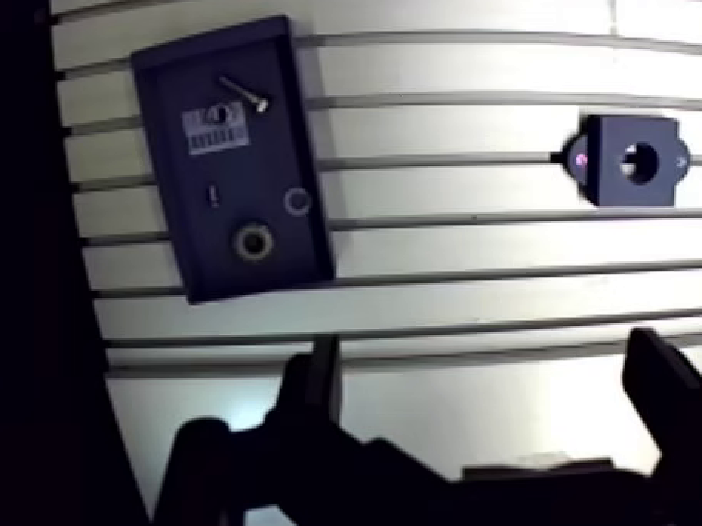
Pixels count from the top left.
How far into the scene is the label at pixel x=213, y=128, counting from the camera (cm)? 45.2cm
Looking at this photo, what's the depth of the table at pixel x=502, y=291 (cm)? 50.0cm
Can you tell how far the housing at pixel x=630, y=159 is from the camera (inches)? 18.0in
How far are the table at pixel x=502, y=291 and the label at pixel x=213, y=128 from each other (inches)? 10.9in
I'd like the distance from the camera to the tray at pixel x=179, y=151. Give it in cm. 45.8cm
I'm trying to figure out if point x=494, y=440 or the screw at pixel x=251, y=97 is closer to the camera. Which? The screw at pixel x=251, y=97
